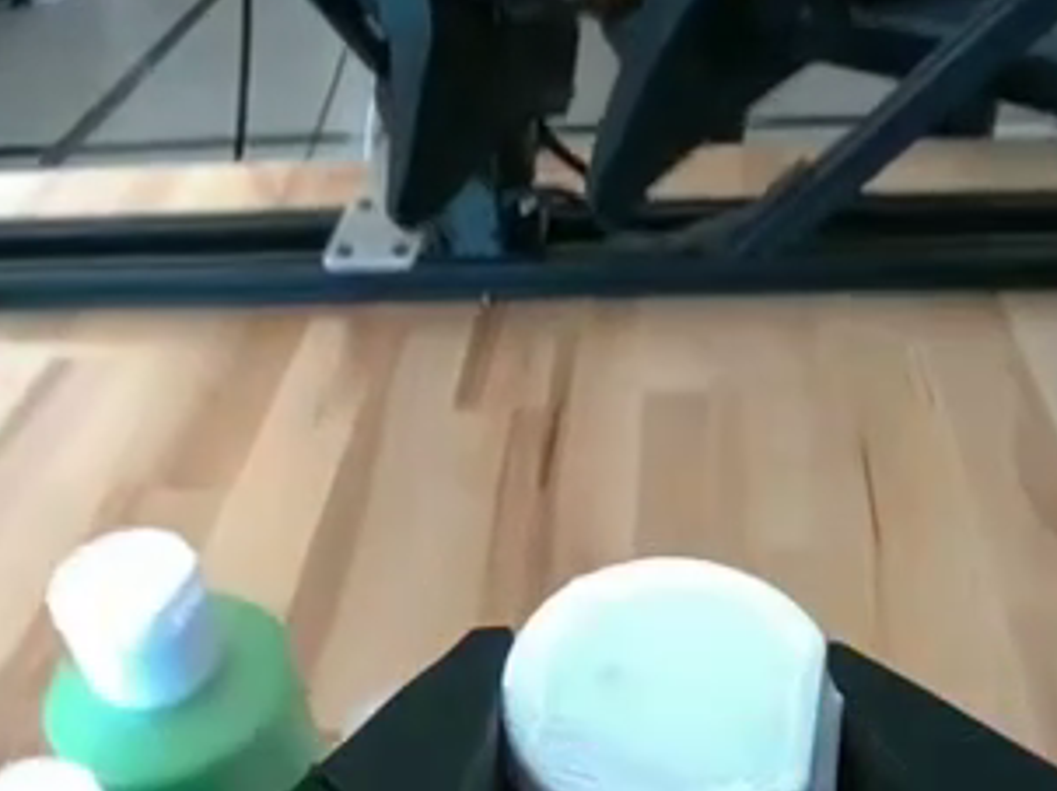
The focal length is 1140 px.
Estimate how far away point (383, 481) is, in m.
0.490
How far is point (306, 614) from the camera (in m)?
0.431
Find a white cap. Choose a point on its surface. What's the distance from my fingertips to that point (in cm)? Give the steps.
Where the fingertips would meet: pixel (657, 685), depth: about 11.0 cm
White cap: pixel (127, 596), depth: about 20.3 cm
Ahead = object depth - fingertip depth = 20.3 - 11.0 = 9.3 cm
Right of the fingertips: about -8.6 cm
Down from the fingertips: about 0.1 cm
Distance = sqrt(ahead^2 + right^2 + down^2) = sqrt(9.3^2 + (-8.6)^2 + 0.1^2) = 12.7 cm
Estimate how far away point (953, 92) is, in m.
0.509
